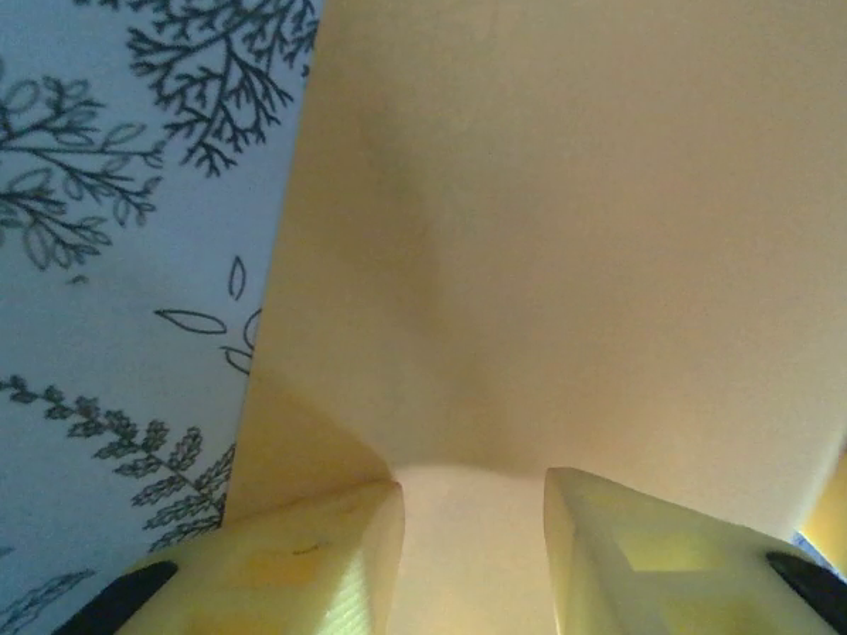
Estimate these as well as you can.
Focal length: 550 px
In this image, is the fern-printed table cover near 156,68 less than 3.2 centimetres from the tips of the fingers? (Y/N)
N.
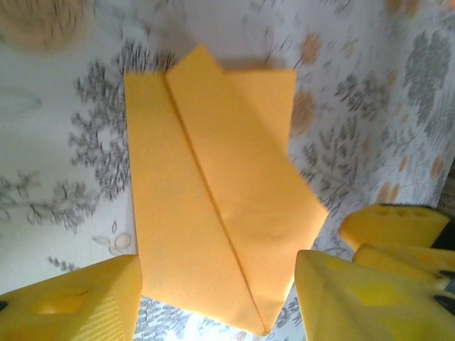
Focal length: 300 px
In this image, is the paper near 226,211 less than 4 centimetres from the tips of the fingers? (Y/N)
N.
